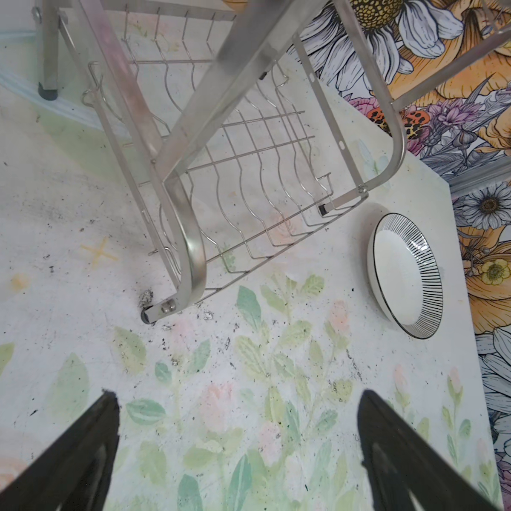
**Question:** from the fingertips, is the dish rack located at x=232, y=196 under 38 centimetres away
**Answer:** yep

